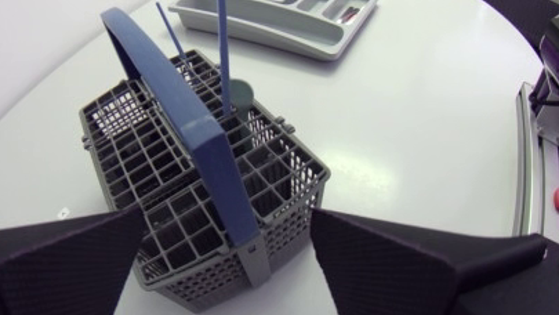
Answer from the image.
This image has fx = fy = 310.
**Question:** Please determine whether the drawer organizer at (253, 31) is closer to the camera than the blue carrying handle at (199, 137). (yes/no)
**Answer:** No.

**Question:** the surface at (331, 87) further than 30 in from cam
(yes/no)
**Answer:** No.

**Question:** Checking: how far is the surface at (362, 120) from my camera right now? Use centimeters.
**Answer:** 40.4 cm.

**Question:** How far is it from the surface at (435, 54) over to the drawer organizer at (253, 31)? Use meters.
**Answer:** 0.325 m.

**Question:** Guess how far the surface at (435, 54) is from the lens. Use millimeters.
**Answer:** 487 mm.

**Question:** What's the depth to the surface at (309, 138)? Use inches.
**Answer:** 15.4 in.

